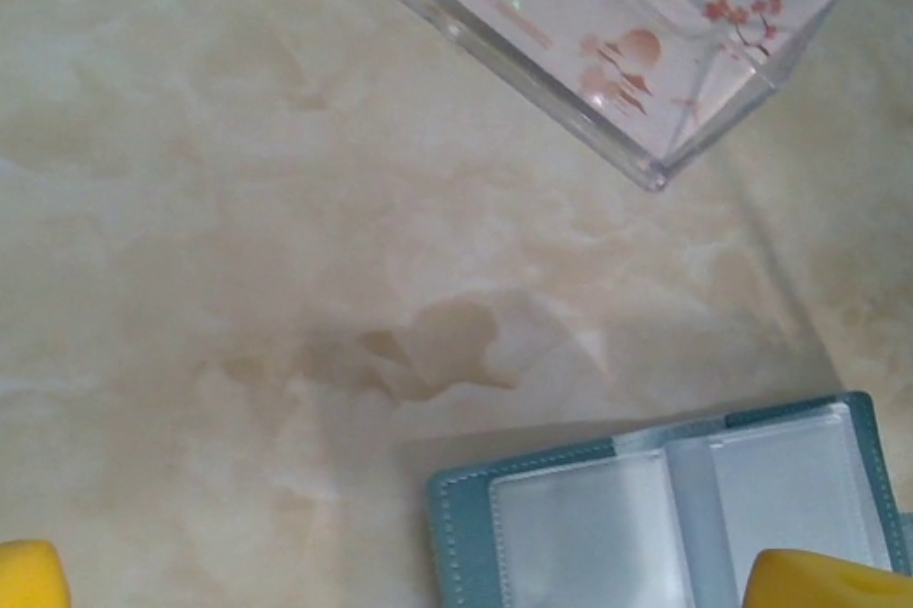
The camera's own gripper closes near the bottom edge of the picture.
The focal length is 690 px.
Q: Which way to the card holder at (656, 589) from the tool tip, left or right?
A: right
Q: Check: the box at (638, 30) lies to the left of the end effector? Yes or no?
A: no
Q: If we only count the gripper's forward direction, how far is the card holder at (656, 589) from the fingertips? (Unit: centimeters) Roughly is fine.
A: approximately 7 cm
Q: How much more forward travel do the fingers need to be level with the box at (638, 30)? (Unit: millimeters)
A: approximately 145 mm
